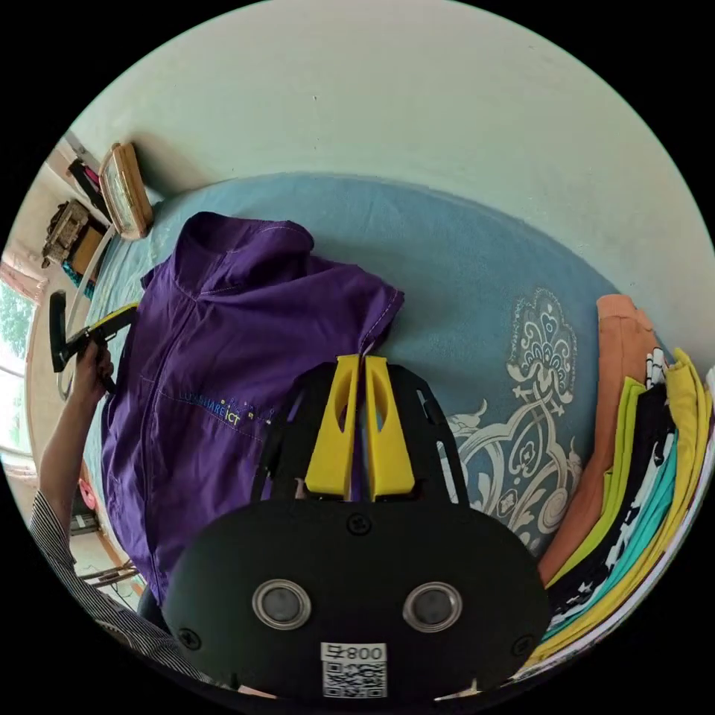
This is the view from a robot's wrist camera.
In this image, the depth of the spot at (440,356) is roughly 14.9 centimeters.
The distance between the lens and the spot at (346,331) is 15.1 centimeters.
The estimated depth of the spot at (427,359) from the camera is 14.9 centimeters.
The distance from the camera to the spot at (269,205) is 19.9 centimeters.
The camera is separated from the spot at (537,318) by 14.2 centimeters.
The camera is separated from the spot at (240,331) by 15.6 centimeters.
